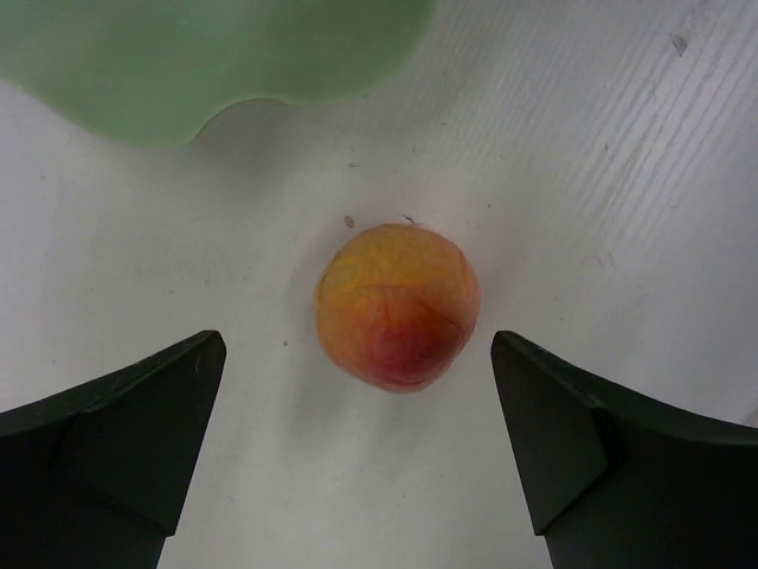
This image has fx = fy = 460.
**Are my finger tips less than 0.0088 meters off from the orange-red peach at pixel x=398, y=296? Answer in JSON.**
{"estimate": false}

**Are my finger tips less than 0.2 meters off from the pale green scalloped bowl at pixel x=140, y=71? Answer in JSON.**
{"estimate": true}

